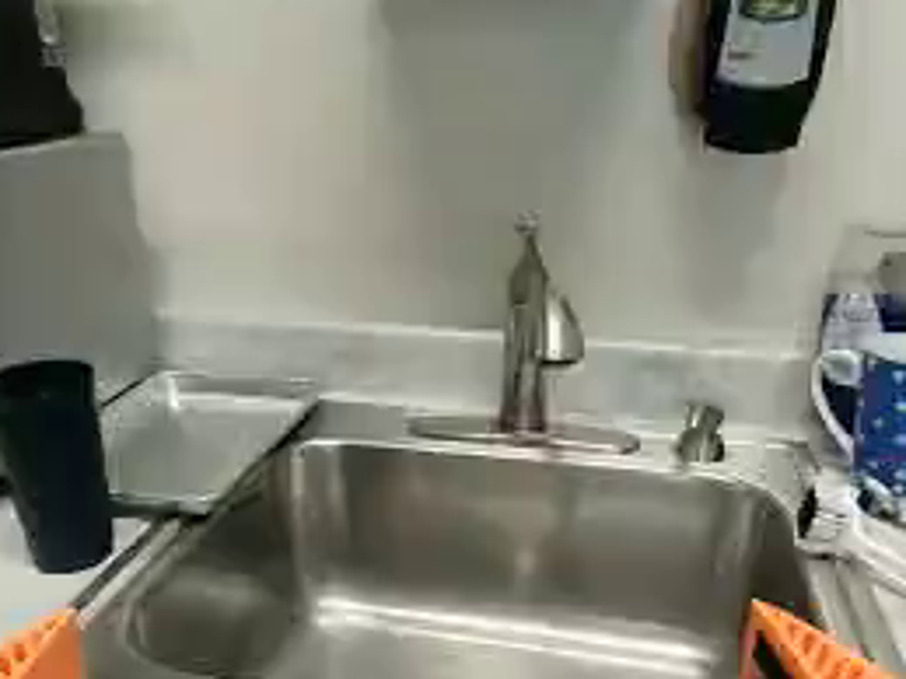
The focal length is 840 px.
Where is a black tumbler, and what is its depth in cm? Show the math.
Position in the image: (50, 467)
Edge pixels: (33, 361), (65, 572)
Apparent size = √((65 - 33)² + (572 - 361)²) = 213 px
Real size ≈ 18.3 cm
Depth = focal length · real size / apparent size = 840 · 18.3 / 213 = 72.2 cm
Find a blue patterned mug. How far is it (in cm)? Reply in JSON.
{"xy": [904, 414], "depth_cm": 77.5}
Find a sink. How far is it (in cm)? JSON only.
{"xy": [463, 561], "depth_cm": 96.5}
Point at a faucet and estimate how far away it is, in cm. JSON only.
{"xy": [536, 334], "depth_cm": 88.2}
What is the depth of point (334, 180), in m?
1.00
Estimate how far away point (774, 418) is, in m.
0.96
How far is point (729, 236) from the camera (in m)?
0.92
